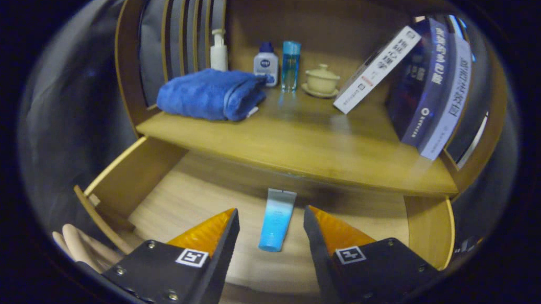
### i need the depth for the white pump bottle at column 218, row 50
Roughly 13.3 in from the viewpoint.

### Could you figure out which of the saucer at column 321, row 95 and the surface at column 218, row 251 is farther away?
The saucer at column 321, row 95 is the farther one.

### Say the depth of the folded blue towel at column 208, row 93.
8.8 in or so.

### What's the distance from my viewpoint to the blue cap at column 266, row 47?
Approximately 13.1 in.

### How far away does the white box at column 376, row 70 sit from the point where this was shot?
Approximately 8.4 in.

